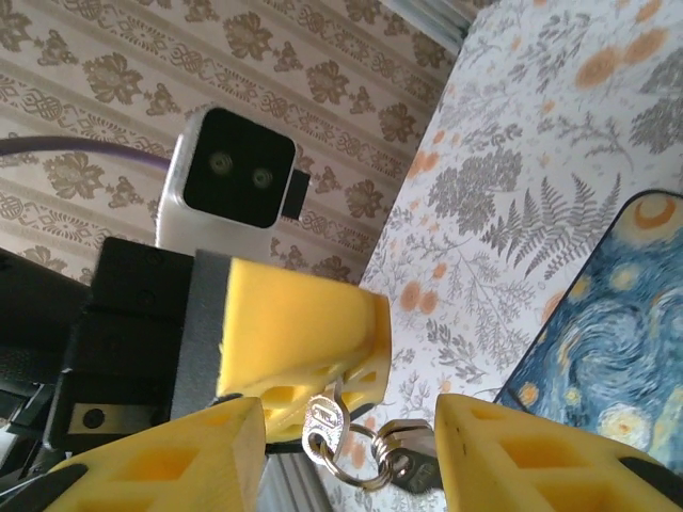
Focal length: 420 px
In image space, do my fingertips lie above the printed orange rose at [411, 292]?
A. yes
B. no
B. no
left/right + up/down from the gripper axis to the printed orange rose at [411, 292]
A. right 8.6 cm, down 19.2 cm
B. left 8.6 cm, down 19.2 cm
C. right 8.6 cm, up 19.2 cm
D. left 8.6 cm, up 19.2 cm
A. right 8.6 cm, down 19.2 cm
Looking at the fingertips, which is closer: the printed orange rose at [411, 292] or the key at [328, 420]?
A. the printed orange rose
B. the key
B. the key
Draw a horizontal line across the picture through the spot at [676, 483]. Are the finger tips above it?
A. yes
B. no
A. yes
